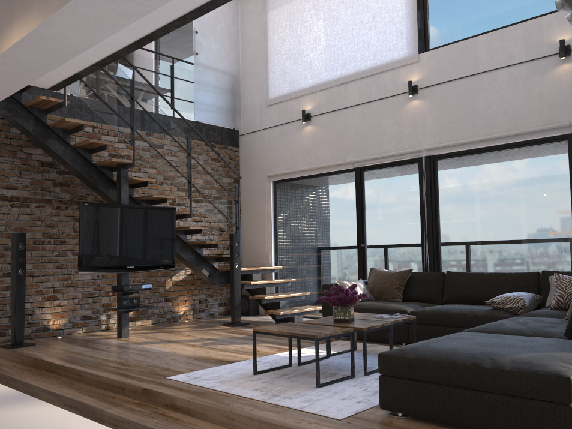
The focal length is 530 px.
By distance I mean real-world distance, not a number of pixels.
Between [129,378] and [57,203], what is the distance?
127 inches

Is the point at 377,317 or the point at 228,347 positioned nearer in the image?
the point at 377,317

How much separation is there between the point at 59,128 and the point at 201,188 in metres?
1.79

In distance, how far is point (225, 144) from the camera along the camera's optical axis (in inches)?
332

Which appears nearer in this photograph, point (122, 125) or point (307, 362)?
point (307, 362)

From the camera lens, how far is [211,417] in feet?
10.4

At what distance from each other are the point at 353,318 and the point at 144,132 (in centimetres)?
349

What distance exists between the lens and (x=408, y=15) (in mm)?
6587

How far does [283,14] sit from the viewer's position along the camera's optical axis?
8.08 meters

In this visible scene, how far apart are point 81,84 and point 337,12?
3.60 metres

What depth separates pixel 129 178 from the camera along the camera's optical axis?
6.25m

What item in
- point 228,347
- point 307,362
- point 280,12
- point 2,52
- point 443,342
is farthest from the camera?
point 280,12

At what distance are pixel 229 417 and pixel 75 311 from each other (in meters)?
4.10

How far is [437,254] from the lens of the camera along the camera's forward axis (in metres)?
6.25

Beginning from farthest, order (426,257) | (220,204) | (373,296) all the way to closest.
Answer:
(220,204), (426,257), (373,296)

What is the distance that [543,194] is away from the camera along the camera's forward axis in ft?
18.0

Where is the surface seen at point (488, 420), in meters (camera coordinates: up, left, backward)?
(-0.97, -0.96, -2.50)

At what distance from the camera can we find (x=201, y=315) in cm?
788

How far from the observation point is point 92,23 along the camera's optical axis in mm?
3022

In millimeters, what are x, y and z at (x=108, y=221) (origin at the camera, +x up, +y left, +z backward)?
(-80, 1948, -5876)

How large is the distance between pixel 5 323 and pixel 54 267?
2.65 feet

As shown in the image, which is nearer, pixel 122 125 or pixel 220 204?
pixel 122 125

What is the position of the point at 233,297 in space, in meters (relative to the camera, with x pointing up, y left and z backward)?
(-1.09, 0.69, -6.95)
